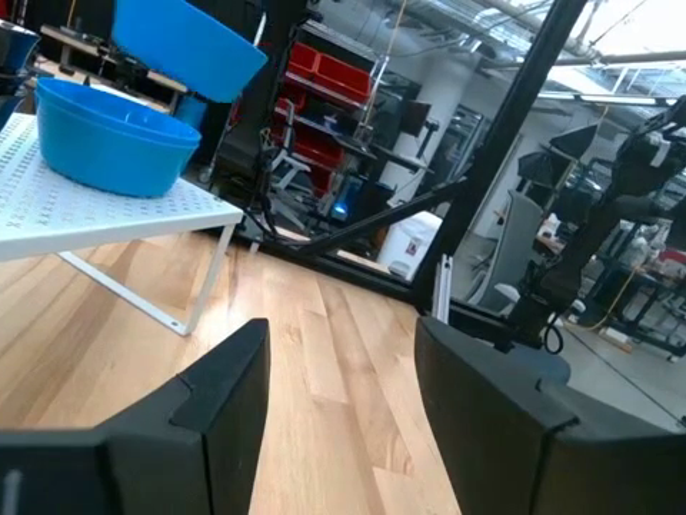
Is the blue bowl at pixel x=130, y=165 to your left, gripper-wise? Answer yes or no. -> Yes
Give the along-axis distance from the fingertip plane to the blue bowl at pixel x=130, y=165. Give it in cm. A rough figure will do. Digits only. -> 24
